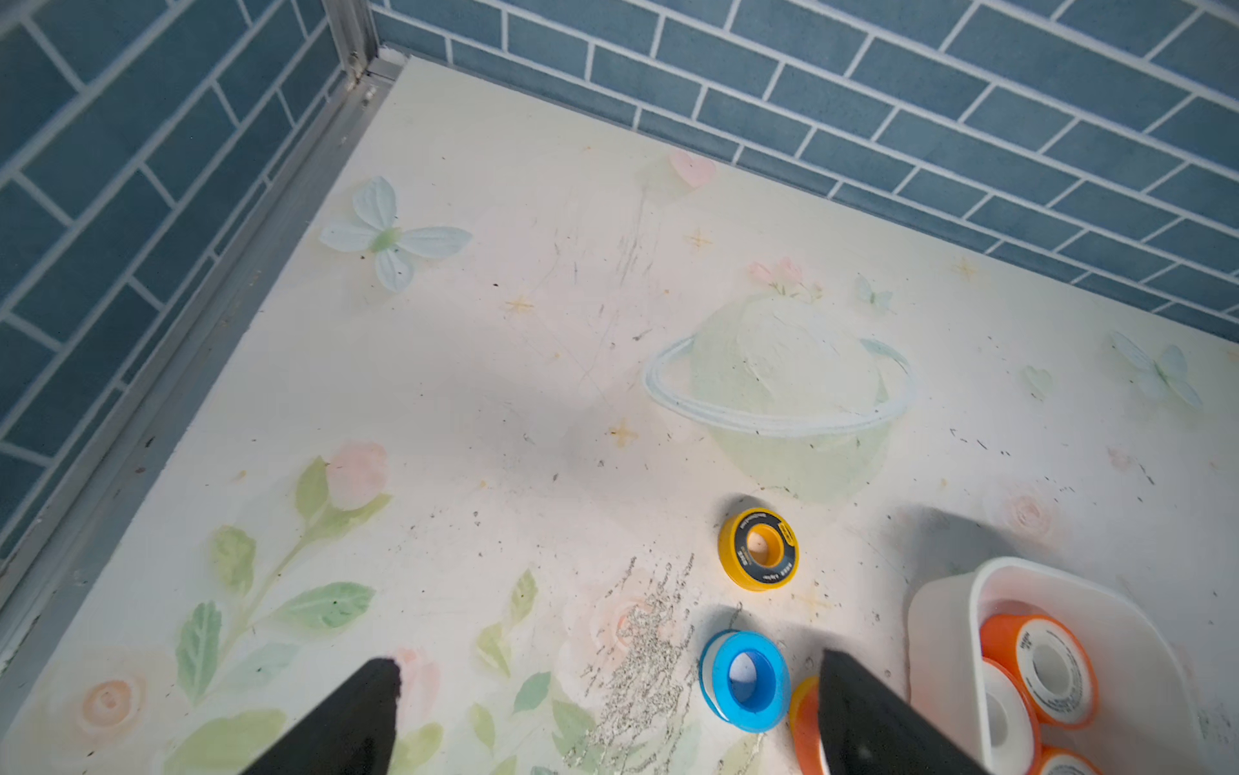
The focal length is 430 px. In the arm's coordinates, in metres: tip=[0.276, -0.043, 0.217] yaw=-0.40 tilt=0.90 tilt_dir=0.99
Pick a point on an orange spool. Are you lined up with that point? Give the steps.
Orange spool: at (1034, 647)
Where the gripper would land if lowered vertically: (535, 633)
Gap right in the picture ~ 0.365 m
Gap up in the picture ~ -0.011 m
Picture right, in the arm's axes = (cos(yaw), sin(yaw)) = (cos(-0.40), sin(-0.40)) = (0.921, -0.389)
Picture up, in the arm's axes = (-sin(yaw), cos(yaw)) = (0.389, 0.921)
Move = gap right * picture right + gap up * picture up = 0.365 * (0.921, -0.389) + (-0.011) * (0.389, 0.921) = (0.332, -0.152) m
Goal = tip + move = (0.276, -0.043) + (0.332, -0.152) = (0.608, -0.195) m
Distance to move = sqrt(0.332**2 + (-0.152)**2) = 0.365 m
Lined up (within 0.02 m)? 0.365 >= 0.02, so no
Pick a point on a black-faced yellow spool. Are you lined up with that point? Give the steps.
Black-faced yellow spool: at (759, 553)
Where the gripper would land if lowered vertically: (535, 633)
Gap right in the picture ~ 0.164 m
Gap up in the picture ~ 0.050 m
Picture right, in the arm's axes = (cos(yaw), sin(yaw)) = (cos(-0.40), sin(-0.40)) = (0.921, -0.389)
Picture up, in the arm's axes = (-sin(yaw), cos(yaw)) = (0.389, 0.921)
Move = gap right * picture right + gap up * picture up = 0.164 * (0.921, -0.389) + 0.050 * (0.389, 0.921) = (0.170, -0.018) m
Goal = tip + move = (0.276, -0.043) + (0.170, -0.018) = (0.446, -0.061) m
Distance to move = sqrt(0.170**2 + (-0.018)**2) = 0.171 m
Lined up (within 0.02 m)? 0.171 >= 0.02, so no
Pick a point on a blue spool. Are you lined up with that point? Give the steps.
Blue spool: at (755, 712)
Where the gripper would land if lowered vertically: (535, 633)
Gap right in the picture ~ 0.140 m
Gap up in the picture ~ -0.043 m
Picture right, in the arm's axes = (cos(yaw), sin(yaw)) = (cos(-0.40), sin(-0.40)) = (0.921, -0.389)
Picture up, in the arm's axes = (-sin(yaw), cos(yaw)) = (0.389, 0.921)
Move = gap right * picture right + gap up * picture up = 0.140 * (0.921, -0.389) + (-0.043) * (0.389, 0.921) = (0.112, -0.094) m
Goal = tip + move = (0.276, -0.043) + (0.112, -0.094) = (0.388, -0.137) m
Distance to move = sqrt(0.112**2 + (-0.094)**2) = 0.146 m
Lined up (within 0.02 m)? 0.146 >= 0.02, so no
